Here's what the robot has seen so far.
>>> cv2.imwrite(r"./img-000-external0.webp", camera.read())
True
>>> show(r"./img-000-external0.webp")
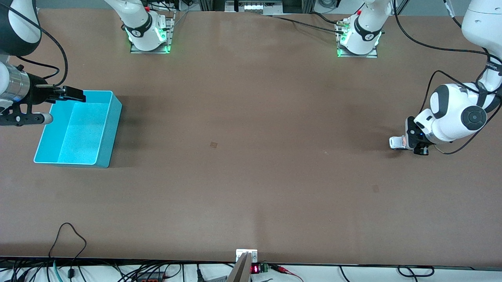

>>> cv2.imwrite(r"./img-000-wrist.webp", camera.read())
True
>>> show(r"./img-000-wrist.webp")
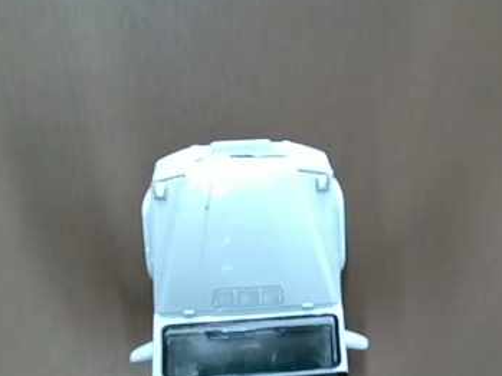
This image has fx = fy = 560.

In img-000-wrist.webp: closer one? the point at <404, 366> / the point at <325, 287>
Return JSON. {"estimate": "point at <325, 287>"}
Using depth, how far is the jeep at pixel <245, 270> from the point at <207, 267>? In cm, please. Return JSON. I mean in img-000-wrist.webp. {"estimate_cm": 0.9}
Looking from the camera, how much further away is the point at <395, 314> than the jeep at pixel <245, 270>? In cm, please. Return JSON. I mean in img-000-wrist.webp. {"estimate_cm": 3.5}
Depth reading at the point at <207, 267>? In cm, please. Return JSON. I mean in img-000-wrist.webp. {"estimate_cm": 13.5}
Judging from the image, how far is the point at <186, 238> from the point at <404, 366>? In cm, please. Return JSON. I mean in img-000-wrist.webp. {"estimate_cm": 8.7}
